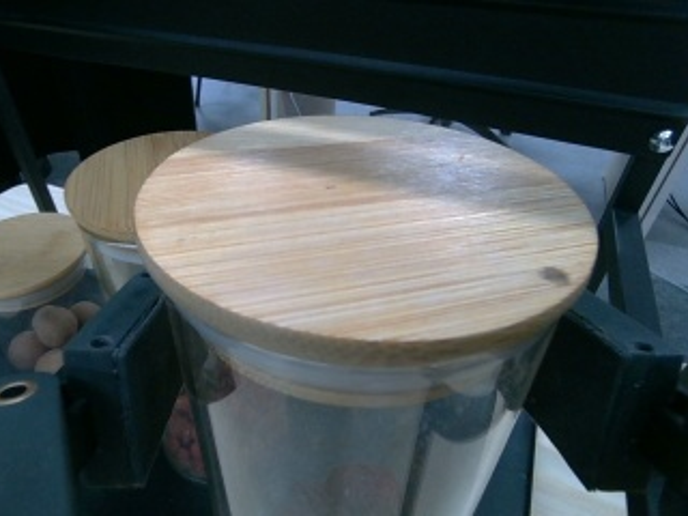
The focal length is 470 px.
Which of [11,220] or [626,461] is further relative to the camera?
[11,220]

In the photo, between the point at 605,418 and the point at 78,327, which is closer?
the point at 605,418

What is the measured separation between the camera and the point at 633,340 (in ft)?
0.236

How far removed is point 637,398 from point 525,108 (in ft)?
0.492

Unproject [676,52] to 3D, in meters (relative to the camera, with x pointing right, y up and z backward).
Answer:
(0.111, 0.069, -0.168)

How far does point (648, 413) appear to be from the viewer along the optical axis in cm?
7.2

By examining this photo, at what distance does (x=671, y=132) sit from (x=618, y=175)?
1779mm

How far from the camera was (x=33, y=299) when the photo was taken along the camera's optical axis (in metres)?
0.214

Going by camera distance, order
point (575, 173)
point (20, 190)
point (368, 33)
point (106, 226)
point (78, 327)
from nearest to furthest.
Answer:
1. point (106, 226)
2. point (368, 33)
3. point (78, 327)
4. point (20, 190)
5. point (575, 173)

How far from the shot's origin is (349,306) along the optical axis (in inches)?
1.79

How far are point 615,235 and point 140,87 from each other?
1.319 metres

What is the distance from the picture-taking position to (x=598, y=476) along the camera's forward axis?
75mm

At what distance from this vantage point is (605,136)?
0.626 ft

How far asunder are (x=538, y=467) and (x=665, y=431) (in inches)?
8.60

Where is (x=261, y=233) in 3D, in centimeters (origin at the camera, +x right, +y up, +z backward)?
(-1.0, 0.3, -5.3)

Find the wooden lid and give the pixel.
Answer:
(362, 228)

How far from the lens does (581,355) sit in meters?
0.077

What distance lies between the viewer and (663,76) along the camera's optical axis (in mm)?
173
